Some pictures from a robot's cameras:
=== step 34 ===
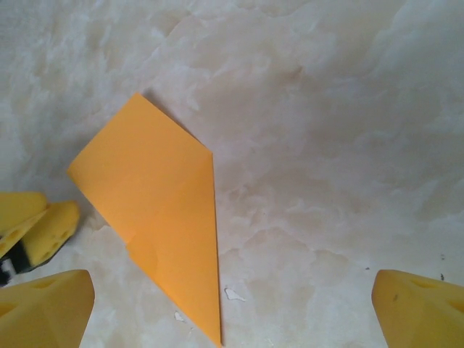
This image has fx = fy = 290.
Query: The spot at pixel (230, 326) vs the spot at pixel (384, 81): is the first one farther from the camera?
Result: Yep.
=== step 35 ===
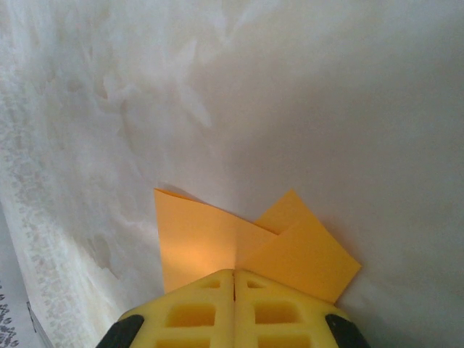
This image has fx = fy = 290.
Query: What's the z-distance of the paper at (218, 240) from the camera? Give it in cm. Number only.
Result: 9.3
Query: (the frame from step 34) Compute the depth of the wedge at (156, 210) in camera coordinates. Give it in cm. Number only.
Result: 21.7
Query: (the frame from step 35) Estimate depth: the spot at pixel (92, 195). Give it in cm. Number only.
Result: 17.4
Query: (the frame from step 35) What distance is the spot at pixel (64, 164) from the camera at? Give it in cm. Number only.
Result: 20.2
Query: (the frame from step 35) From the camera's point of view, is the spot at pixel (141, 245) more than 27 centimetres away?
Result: Nope.
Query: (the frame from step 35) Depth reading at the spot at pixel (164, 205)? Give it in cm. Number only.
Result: 11.2
